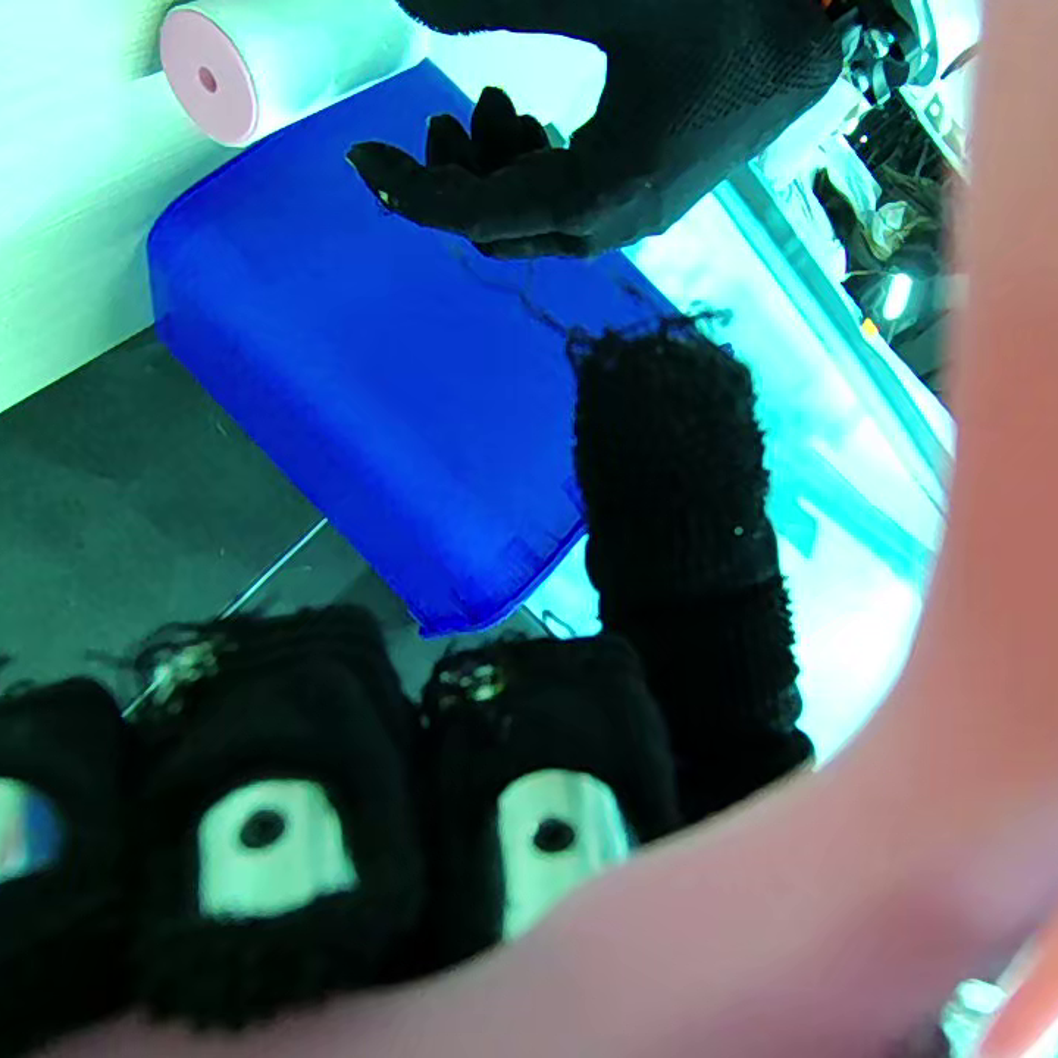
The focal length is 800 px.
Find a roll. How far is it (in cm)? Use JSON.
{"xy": [262, 56], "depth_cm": 26.3}
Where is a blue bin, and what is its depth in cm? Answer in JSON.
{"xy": [366, 340], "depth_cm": 39.6}
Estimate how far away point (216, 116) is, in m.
0.28
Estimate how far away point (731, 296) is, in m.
0.99
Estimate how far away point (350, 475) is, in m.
0.42
